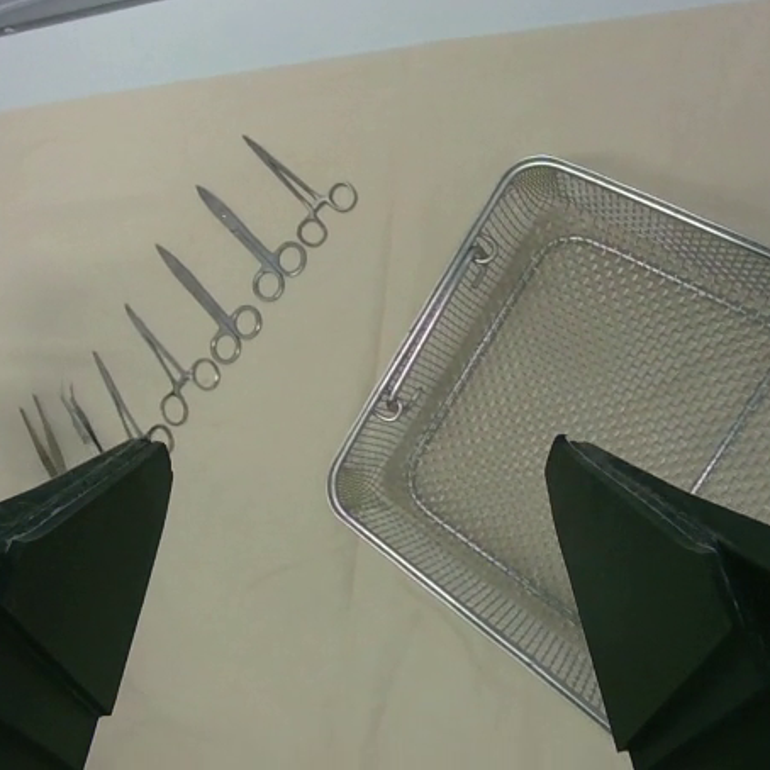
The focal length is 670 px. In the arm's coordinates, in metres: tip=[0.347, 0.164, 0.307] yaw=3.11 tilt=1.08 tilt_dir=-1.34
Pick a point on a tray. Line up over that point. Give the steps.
Tray: at (599, 414)
Going straight down, the gripper lands at: (557, 456)
Error right in the image ≈ 0.026 m
Error up in the image ≈ 0.026 m
Image right, in the arm's axes = (cos(yaw), sin(yaw)) = (cos(3.11), sin(3.11)) = (-1.000, 0.032)
Image up, in the arm's axes = (-sin(yaw), cos(yaw)) = (-0.032, -1.000)
Move = error right * image right + error up * image up = 0.026 * (-1.000, 0.032) + 0.026 * (-0.032, -1.000) = (-0.027, -0.025) m
New position = tip + move = (0.347, 0.164) + (-0.027, -0.025) = (0.320, 0.139) m
Length of the move = sqrt((-0.027)^2 + (-0.025)^2) = 0.037 m
Lined up before the move (within 0.02 m)? 0.037 >= 0.02, so no
